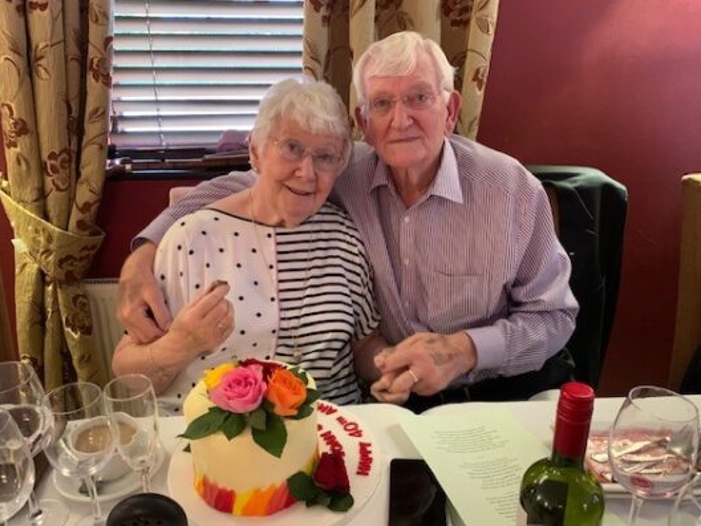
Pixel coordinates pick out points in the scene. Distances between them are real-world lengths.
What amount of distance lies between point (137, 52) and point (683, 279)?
176 centimetres

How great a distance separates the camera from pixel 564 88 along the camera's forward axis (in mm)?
2149

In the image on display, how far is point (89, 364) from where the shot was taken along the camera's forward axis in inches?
81.2

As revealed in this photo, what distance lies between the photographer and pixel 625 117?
2216 mm

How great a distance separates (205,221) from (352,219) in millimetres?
356

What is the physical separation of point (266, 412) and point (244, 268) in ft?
2.16

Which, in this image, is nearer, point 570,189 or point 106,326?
point 570,189

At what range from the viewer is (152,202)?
2.09m

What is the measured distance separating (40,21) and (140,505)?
1441 millimetres

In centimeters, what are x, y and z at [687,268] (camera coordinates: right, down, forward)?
(91, 2, 177)

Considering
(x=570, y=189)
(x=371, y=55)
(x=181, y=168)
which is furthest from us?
(x=181, y=168)

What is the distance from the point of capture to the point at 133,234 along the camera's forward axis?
83.2 inches

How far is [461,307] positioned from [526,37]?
3.26ft

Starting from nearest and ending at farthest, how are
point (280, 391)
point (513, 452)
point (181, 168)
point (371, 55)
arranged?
point (280, 391)
point (513, 452)
point (371, 55)
point (181, 168)

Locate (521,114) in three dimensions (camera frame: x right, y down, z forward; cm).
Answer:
(56, -49, 216)

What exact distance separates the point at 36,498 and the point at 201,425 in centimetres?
30

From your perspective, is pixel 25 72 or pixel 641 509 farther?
pixel 25 72

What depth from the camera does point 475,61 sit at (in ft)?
6.23

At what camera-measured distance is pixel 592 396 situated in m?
0.70

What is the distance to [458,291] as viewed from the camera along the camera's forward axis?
1.58 m

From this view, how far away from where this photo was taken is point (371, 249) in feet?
5.22

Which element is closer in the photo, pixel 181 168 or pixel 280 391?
pixel 280 391

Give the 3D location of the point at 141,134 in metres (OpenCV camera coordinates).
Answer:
(-0.70, -0.43, 2.19)
